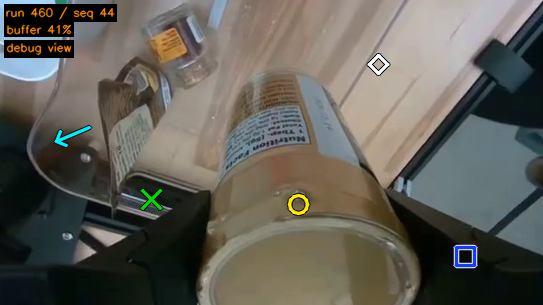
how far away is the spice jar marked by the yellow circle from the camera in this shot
3 in
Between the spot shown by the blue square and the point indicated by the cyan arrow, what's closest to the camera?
the spot shown by the blue square
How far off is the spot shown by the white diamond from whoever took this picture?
11 in
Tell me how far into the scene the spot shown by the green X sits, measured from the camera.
11 in
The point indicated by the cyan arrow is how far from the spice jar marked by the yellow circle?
11 in
